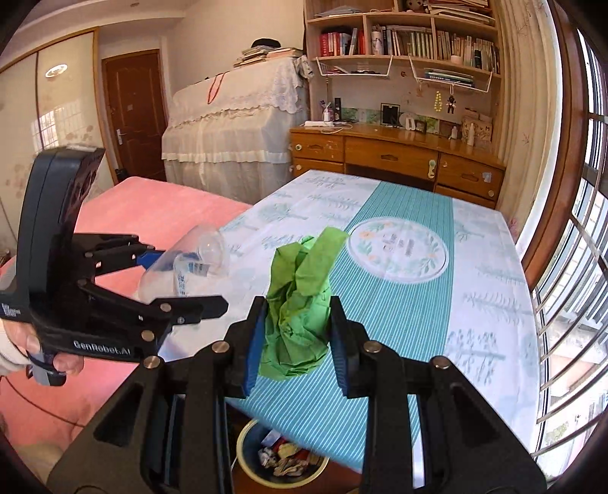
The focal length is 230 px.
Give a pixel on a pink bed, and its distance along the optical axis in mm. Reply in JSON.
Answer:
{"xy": [152, 212], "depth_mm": 994}

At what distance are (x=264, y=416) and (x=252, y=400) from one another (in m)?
0.024

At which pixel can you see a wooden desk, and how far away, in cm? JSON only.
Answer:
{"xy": [395, 152], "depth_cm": 106.1}

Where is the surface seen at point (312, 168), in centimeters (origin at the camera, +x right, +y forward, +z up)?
(10.0, 140.5, 44.0)

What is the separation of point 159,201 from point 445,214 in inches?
50.08

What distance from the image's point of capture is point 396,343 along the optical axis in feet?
0.879

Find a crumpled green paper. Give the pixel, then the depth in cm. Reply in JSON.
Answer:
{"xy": [300, 304], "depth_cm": 11.1}

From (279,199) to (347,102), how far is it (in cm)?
135.9

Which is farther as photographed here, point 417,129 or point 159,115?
point 159,115

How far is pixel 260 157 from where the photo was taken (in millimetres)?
1452

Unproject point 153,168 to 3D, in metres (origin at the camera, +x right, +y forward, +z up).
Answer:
(-2.255, 3.097, 1.124)

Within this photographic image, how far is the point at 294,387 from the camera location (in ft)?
0.767

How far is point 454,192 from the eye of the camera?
982 millimetres

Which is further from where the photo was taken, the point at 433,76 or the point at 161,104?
the point at 161,104

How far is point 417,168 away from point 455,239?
2.457 feet

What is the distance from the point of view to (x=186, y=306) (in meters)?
0.134

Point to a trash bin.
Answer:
(281,456)

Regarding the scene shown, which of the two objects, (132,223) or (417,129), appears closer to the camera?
(132,223)

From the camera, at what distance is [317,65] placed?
1.262 meters

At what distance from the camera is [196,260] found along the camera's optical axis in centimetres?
14.2

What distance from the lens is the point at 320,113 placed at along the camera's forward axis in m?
1.499
